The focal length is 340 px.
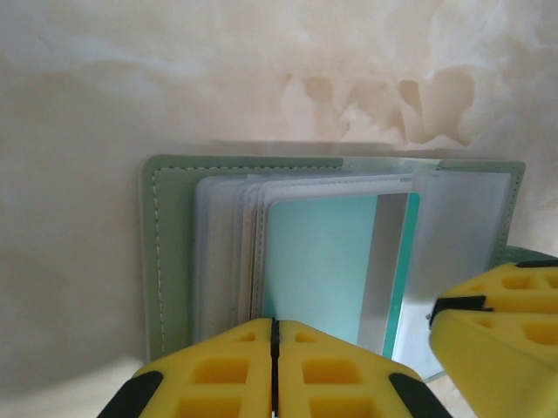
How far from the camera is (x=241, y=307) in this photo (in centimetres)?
9.3

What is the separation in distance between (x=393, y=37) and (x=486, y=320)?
0.090m

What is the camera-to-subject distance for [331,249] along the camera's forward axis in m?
0.104

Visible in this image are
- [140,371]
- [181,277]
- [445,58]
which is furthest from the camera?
[445,58]

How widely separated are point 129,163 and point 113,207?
0.011m

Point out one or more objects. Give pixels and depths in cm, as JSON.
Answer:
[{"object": "teal credit card", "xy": [318, 261], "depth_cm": 10.3}]

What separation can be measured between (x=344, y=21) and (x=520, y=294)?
10.2cm

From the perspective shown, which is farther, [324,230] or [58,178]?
[324,230]

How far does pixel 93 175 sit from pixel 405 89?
0.096m

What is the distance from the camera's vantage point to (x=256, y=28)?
0.275 feet

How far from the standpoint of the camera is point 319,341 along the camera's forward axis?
77mm

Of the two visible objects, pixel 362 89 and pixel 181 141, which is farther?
pixel 362 89

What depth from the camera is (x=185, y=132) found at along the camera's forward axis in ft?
0.271

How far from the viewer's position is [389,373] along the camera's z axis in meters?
0.063

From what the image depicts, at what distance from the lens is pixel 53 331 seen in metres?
0.081

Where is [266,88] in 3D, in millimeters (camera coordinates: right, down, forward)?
(-2, -32, 89)

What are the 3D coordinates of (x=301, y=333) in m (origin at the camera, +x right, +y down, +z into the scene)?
(0.007, 0.029, 0.081)

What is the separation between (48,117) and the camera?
2.72 inches
